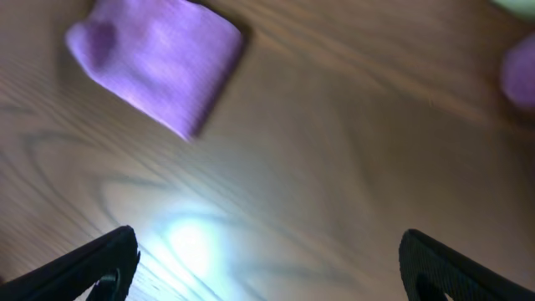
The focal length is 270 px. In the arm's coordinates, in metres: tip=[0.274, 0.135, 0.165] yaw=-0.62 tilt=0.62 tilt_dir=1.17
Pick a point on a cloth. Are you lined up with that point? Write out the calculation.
Cloth: pixel (155, 47)
Spot straight below the gripper: (293, 214)
Error right in the picture ≈ -0.135 m
Error up in the picture ≈ 0.165 m
Picture right, in the arm's axes = (cos(yaw), sin(yaw)) = (cos(-0.62), sin(-0.62)) = (0.814, -0.581)
Picture up, in the arm's axes = (-sin(yaw), cos(yaw)) = (0.581, 0.814)
Move = error right × picture right + error up × picture up = -0.135 × (0.814, -0.581) + 0.165 × (0.581, 0.814) = (-0.014, 0.213) m
Goal = tip + move = (0.274, 0.135) + (-0.014, 0.213) = (0.260, 0.348) m
Length of the move = √((-0.014)² + 0.213²) = 0.213 m
Lined up (within 0.02 m)? 0.213 ≥ 0.02, so no
